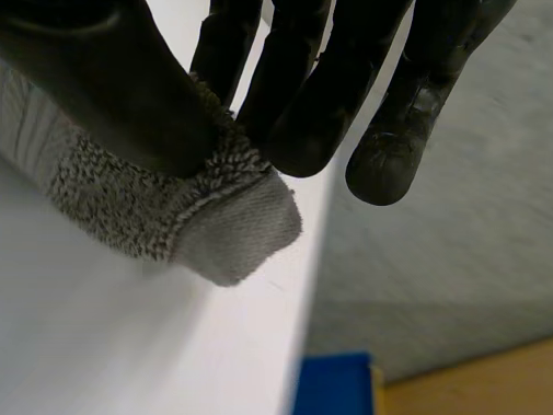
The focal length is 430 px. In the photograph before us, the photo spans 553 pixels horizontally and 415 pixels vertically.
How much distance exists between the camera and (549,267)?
0.718 meters

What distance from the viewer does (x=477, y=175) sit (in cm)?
66.3

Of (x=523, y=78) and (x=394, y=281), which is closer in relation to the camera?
(x=523, y=78)

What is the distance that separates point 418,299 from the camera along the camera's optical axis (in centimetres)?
80.8

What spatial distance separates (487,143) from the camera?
0.636 metres

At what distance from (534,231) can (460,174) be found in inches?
5.94

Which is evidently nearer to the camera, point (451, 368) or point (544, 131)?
point (544, 131)

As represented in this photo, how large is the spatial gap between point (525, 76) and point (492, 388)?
0.520 m

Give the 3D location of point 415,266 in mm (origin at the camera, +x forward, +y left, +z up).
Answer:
(770, -240, -103)

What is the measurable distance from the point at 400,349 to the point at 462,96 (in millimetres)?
518

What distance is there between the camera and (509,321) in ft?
2.589

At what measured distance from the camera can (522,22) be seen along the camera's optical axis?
1.804 ft

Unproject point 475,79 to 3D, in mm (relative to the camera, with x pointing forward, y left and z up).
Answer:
(595, -265, 171)

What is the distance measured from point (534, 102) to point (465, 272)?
0.973 feet

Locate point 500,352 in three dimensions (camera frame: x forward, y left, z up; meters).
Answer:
(0.822, -0.411, -0.266)

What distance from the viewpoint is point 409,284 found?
793 mm

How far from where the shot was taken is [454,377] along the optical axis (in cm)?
83.4

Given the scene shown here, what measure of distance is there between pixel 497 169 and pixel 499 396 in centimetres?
39.0

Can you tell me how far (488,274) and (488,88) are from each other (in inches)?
12.55

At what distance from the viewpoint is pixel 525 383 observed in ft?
2.416
